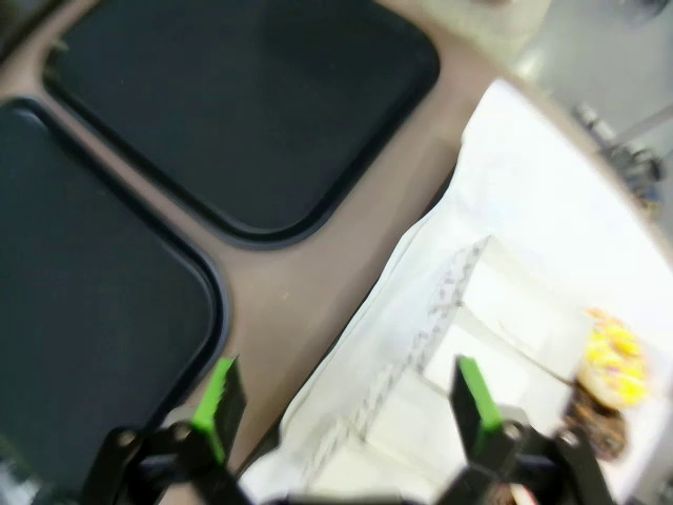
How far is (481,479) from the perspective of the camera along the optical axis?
7.1cm

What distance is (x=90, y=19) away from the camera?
0.278 metres

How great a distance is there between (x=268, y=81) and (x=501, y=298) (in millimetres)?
248

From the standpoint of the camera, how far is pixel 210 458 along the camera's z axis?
0.085 meters

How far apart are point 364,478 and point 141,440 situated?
17.7 centimetres

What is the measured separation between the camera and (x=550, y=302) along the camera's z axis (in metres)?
0.252

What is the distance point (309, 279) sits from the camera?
27.3 centimetres

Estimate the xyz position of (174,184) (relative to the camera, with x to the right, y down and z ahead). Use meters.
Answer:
(-0.125, -0.058, 0.269)

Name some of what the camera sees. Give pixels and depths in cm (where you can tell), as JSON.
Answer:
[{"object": "yellow donut", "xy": [615, 368], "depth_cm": 22.3}, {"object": "chocolate donut", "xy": [595, 431]}, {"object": "white paper", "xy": [421, 305], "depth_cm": 24.1}]

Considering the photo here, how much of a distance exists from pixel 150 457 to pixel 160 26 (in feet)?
1.179

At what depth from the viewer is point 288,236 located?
0.274m

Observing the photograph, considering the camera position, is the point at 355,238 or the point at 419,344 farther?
the point at 355,238

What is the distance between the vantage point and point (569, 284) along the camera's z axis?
0.266m

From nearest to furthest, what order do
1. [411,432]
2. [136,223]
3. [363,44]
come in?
[411,432]
[136,223]
[363,44]

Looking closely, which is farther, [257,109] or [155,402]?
[257,109]

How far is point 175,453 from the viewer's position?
0.276 feet

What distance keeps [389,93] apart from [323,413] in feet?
0.840

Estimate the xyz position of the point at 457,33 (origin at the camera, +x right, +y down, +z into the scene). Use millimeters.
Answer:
(122, -229, 324)
